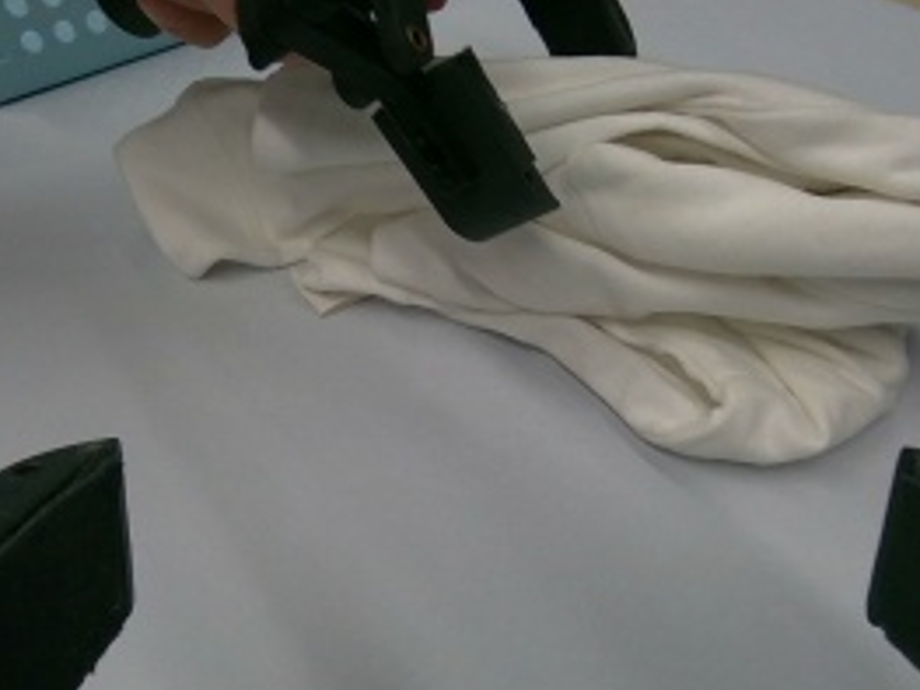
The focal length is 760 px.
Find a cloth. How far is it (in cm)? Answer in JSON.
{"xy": [736, 215], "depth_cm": 17.2}
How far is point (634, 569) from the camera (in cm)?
17.5
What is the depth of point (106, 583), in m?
0.08
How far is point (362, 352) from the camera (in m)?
0.23
